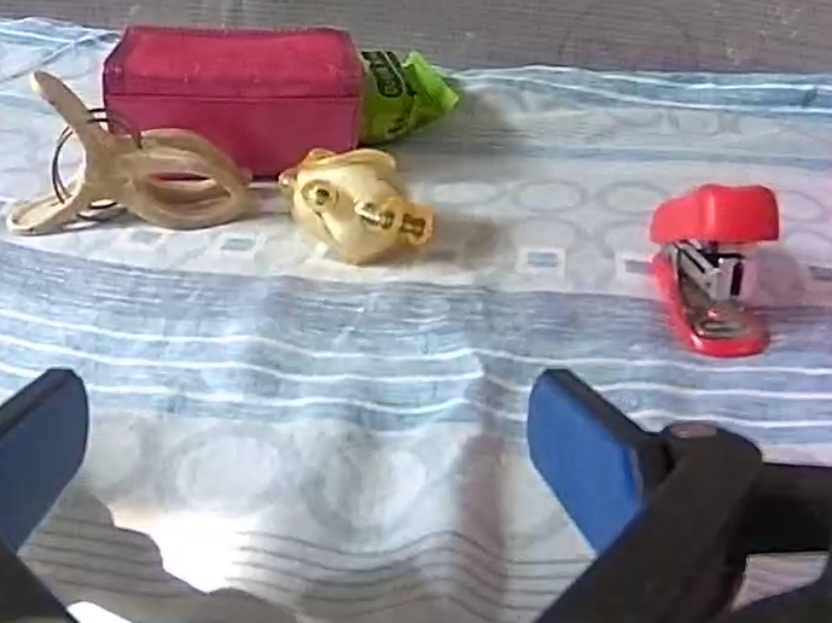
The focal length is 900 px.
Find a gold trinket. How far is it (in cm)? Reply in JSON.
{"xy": [356, 203], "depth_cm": 28.1}
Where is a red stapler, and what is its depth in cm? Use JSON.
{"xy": [709, 269], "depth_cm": 24.1}
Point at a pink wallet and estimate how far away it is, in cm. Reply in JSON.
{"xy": [232, 94], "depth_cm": 33.1}
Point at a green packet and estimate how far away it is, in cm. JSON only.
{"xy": [405, 94], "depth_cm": 38.9}
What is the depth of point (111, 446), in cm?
20.8
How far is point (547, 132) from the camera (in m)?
0.396
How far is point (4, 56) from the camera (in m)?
0.498
